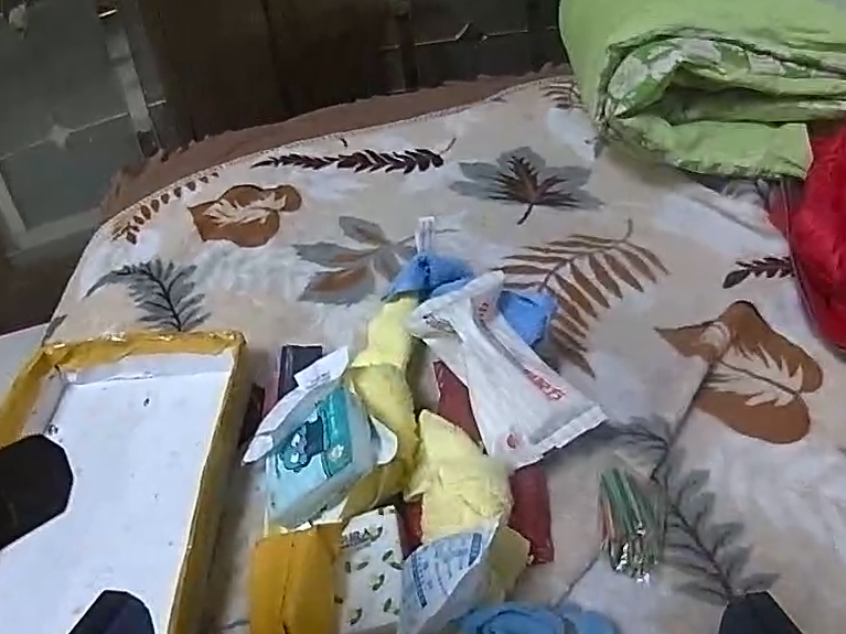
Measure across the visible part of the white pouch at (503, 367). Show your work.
True size ~ 11.1 cm
Edge pixels: (455, 290), (554, 448)
Apparent size = sqrt((554 - 455)**2 + (448 - 290)**2) = 186 px
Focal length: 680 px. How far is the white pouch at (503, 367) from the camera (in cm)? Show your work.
Distance from the camera = focal length * true size / apparent size = 680 * 11.1 / 186 = 40.6 cm
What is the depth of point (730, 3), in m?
0.519
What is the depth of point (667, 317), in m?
0.495
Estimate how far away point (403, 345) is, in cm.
46.0
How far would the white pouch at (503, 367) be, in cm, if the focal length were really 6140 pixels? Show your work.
Distance from the camera = focal length * true size / apparent size = 6140 * 11.1 / 186 = 366.4 cm
